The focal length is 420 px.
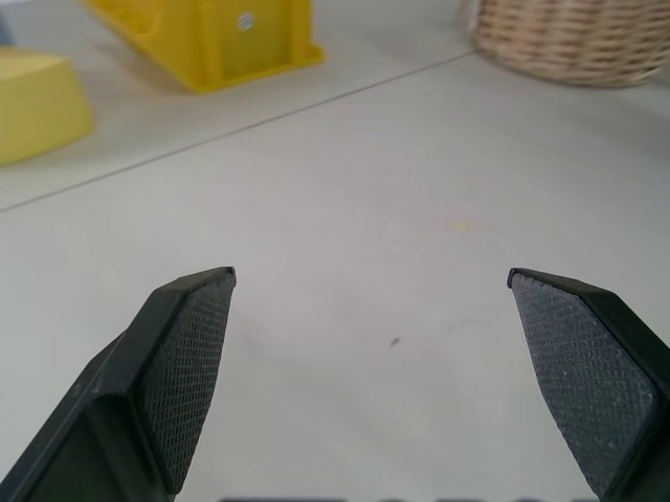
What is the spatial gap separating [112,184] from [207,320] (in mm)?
205

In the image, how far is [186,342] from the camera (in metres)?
0.073

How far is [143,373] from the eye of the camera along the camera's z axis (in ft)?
0.198

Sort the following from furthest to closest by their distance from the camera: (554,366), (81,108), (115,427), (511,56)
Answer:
(511,56) > (81,108) > (554,366) > (115,427)

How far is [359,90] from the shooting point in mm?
368

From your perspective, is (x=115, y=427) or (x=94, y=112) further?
(x=94, y=112)

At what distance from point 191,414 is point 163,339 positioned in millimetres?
17

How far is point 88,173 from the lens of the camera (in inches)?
10.06

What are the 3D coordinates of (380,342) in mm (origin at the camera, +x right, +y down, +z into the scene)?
(18, 37, 168)

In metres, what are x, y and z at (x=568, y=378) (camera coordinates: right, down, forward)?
(0.045, 0.024, 0.078)

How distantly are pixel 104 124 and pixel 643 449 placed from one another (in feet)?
1.116

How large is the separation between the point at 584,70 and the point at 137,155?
388 mm

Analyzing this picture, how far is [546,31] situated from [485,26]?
0.065 m

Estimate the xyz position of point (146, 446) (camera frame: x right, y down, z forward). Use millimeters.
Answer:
(-28, 29, 62)

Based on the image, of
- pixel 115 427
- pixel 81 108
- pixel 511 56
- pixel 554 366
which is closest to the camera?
pixel 115 427

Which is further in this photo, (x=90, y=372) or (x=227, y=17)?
(x=227, y=17)

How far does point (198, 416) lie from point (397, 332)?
0.356 feet

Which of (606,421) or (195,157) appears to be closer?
(606,421)

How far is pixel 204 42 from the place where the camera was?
1.035 ft

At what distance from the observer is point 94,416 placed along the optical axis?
0.185 ft

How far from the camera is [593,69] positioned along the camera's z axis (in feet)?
1.222

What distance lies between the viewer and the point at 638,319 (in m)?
0.069

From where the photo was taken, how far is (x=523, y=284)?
0.097m
